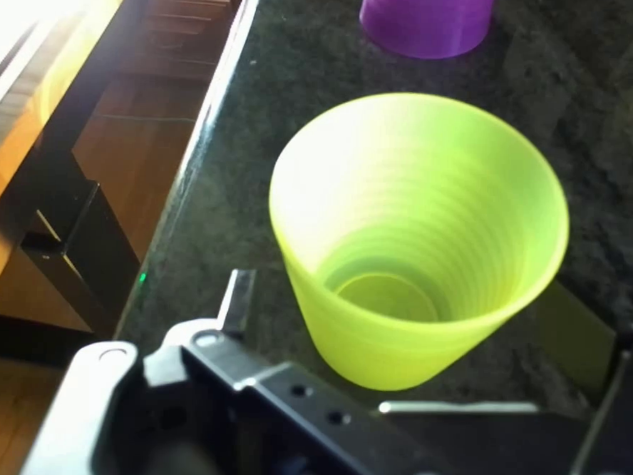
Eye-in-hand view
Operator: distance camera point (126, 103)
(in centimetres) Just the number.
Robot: 133.6
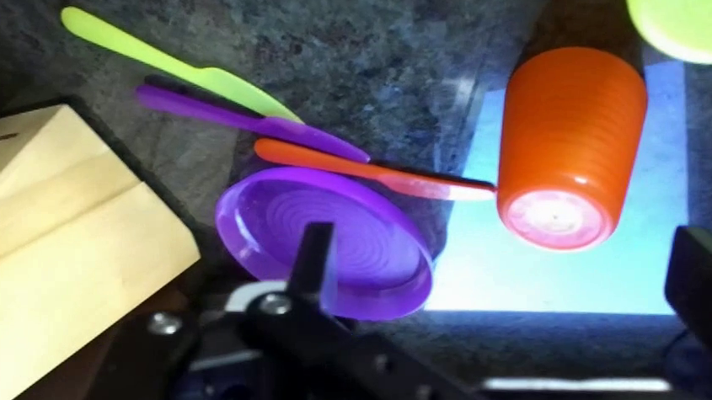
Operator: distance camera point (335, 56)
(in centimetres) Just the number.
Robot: 37.5
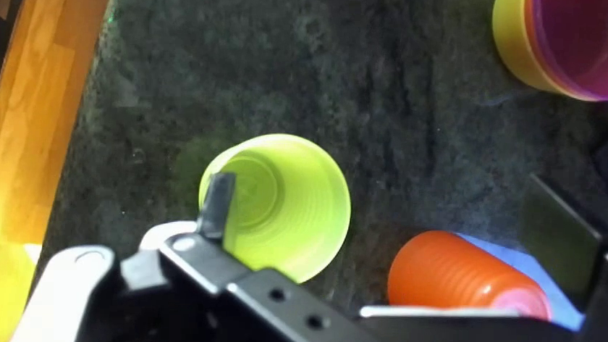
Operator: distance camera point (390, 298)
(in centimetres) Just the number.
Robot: 38.8
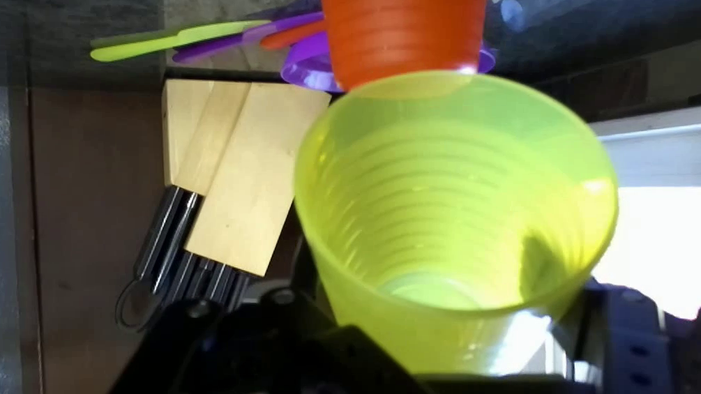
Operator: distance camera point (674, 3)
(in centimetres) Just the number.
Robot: 38.1
